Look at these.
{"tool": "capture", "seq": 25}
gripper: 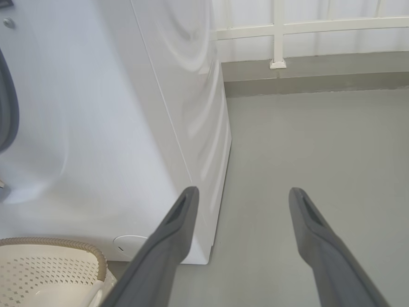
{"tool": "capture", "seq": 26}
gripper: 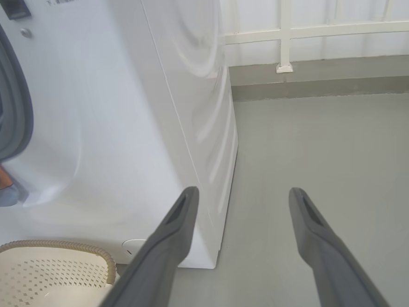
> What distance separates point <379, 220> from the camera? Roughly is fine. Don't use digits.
Forty-five centimetres.
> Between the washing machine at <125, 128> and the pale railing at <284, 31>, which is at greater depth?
The pale railing.
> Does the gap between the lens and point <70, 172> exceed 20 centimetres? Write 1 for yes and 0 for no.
1
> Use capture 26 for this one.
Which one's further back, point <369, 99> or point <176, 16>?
Point <369, 99>.
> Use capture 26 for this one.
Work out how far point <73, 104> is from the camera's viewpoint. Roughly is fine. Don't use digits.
Twenty-six centimetres.
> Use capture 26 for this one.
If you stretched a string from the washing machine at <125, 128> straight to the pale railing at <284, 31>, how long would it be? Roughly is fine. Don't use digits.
Ninety-six centimetres.
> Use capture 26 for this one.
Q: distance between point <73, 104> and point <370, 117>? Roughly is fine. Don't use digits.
Ninety centimetres.
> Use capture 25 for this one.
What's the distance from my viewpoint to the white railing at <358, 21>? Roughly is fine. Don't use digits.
Ninety centimetres.
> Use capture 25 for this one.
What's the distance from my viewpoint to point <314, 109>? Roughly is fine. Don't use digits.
Eighty-six centimetres.
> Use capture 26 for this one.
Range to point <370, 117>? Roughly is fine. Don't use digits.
Seventy-seven centimetres.
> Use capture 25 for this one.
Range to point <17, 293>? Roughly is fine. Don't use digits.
Forty-eight centimetres.
